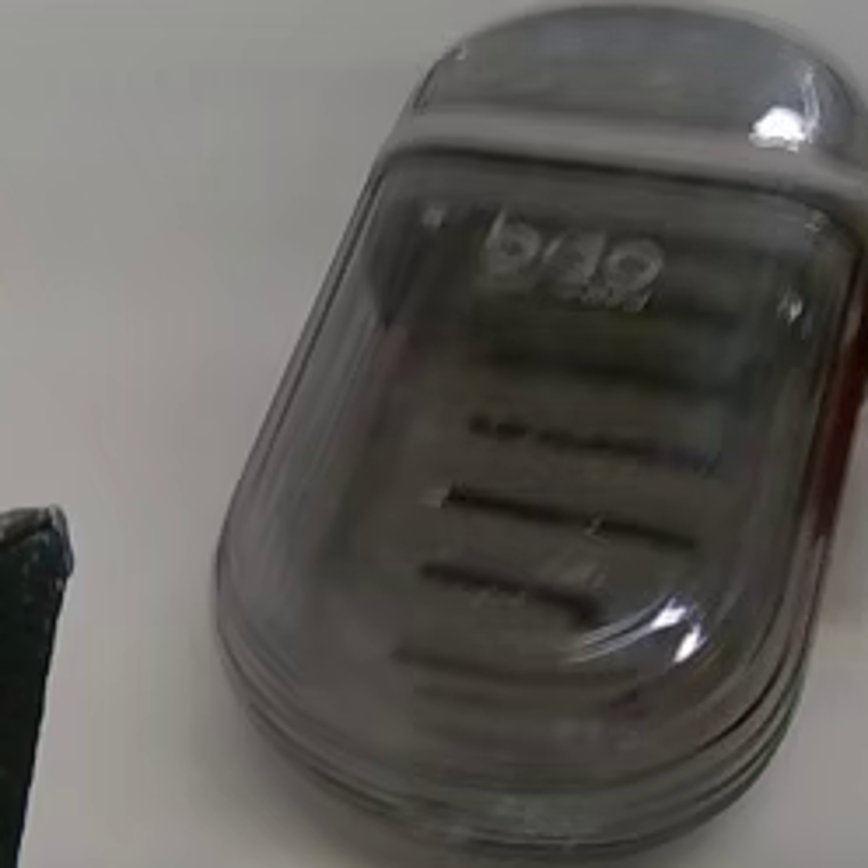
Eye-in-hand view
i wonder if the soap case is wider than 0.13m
nope
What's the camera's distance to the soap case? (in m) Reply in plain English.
It's about 0.155m away.
